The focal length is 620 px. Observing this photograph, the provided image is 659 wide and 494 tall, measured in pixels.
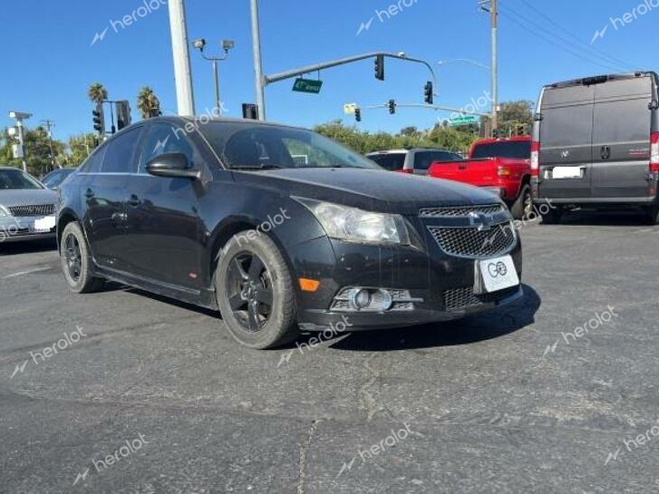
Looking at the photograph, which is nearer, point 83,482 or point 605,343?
point 83,482

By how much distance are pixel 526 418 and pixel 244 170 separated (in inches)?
92.4

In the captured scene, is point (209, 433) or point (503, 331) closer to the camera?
point (209, 433)

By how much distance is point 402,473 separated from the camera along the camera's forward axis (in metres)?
2.36

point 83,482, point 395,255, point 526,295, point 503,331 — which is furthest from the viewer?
point 526,295

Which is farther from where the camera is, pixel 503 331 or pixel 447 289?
pixel 503 331

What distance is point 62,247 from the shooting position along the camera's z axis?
20.2 feet

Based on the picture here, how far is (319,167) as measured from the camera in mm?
4449

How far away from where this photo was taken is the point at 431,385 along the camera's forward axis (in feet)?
10.5

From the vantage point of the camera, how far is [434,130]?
79.4 meters

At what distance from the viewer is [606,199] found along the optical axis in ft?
32.5

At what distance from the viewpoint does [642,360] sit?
11.6ft

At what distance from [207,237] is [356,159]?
5.13 ft

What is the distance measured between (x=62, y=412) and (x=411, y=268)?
6.35ft

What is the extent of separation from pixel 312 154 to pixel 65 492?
122 inches

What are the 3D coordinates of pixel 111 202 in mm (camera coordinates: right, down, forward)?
(-1800, -368, 5097)

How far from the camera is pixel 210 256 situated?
4049mm

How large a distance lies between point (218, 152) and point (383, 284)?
1.60 m

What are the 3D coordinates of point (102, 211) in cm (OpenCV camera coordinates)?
(-193, -30, 525)

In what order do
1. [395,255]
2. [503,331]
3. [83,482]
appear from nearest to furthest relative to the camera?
[83,482]
[395,255]
[503,331]

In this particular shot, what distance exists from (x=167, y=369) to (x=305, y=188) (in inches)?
52.6

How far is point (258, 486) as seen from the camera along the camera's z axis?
2.29 metres

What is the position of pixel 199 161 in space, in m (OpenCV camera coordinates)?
(-0.89, -0.58, 4.23)
